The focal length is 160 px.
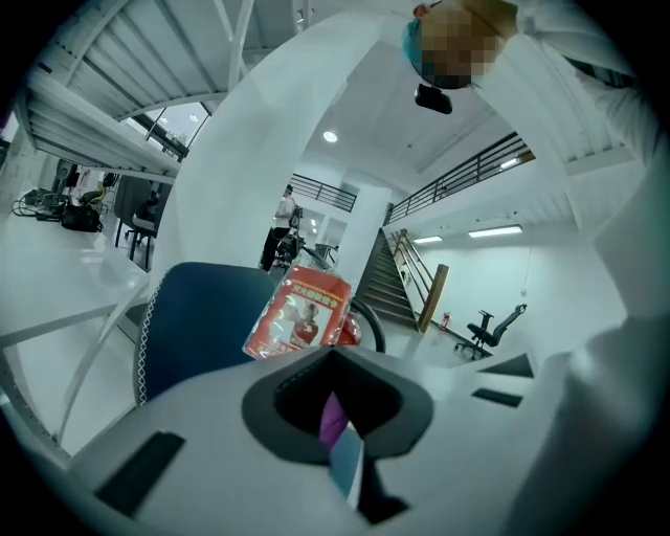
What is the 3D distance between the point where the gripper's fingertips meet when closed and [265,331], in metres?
0.098

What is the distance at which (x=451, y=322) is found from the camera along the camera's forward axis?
3.082 m

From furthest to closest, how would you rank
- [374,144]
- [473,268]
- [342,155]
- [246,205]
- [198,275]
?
[342,155]
[374,144]
[473,268]
[246,205]
[198,275]

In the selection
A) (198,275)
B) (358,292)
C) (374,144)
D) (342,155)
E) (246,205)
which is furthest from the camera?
(342,155)

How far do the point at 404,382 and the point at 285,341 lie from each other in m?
0.131

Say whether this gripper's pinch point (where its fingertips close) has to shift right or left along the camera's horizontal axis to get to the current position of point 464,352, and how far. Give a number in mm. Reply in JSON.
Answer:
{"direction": "right", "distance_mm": 2148}

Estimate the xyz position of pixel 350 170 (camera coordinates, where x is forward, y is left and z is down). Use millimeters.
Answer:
(5428, -657, -3803)

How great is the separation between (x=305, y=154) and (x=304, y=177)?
3.244 feet

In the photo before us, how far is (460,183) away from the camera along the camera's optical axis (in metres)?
2.519

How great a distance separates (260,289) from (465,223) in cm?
406.5

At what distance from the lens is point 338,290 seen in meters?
0.193

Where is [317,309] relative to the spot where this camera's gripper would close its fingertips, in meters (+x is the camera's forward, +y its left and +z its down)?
(0.069, 0.026, -0.007)

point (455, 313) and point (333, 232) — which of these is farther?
point (333, 232)

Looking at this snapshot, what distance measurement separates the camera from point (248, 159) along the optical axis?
12.02 inches

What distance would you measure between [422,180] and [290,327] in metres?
6.679

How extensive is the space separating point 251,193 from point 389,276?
11.628 feet

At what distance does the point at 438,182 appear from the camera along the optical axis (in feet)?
10.915

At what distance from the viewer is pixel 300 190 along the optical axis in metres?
5.454

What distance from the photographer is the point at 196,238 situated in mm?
293

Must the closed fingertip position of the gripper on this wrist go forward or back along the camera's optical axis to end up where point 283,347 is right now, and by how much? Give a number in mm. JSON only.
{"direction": "forward", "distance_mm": 44}

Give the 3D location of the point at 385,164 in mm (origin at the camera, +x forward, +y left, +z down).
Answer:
(4933, -1903, -3783)

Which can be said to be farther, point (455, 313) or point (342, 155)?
point (342, 155)

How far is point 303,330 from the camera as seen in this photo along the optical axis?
16.5cm

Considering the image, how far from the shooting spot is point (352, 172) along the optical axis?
544.0cm

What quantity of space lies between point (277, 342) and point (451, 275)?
4.537m

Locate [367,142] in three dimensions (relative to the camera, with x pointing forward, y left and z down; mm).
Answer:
(4386, -1170, -4243)

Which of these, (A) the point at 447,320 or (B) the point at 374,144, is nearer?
(A) the point at 447,320
